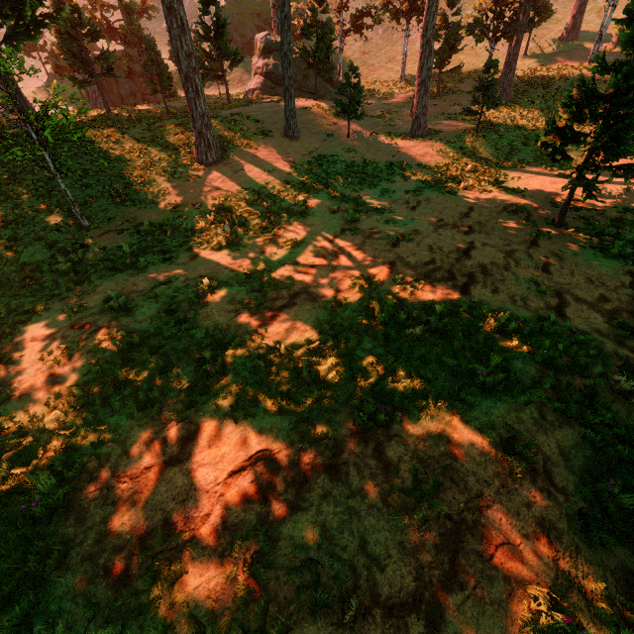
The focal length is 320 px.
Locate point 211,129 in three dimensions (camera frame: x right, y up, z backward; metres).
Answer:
(-5.11, 9.09, -15.34)

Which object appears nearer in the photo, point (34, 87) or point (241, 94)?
point (241, 94)

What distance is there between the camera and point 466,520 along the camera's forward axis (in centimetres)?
425

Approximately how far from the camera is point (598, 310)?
7637mm

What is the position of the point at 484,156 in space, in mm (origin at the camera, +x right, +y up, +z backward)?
(9857, 9450, -18609)

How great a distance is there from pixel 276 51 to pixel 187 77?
16.5 metres

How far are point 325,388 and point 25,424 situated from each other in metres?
5.70

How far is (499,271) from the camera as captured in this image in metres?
8.64

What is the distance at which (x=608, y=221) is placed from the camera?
35.1 feet

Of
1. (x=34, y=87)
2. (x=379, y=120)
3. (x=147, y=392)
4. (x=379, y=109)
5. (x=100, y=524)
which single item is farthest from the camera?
(x=34, y=87)

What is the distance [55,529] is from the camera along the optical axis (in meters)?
4.48

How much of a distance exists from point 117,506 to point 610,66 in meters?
15.9

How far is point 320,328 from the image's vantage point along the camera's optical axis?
23.4ft

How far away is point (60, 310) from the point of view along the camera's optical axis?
8.99 m

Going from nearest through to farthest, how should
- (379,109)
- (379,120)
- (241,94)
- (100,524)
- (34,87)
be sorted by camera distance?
(100,524), (379,120), (379,109), (241,94), (34,87)

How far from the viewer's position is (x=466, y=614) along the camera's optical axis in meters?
3.70

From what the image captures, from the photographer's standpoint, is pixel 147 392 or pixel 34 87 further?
pixel 34 87

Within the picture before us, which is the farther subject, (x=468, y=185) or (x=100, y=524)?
(x=468, y=185)

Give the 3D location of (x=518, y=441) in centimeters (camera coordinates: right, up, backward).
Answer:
(310, -191, -488)

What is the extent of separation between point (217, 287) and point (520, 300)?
7.88 m

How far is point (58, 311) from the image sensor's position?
8.96 meters

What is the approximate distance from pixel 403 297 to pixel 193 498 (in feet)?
19.6

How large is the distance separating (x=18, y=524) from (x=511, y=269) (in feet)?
37.4
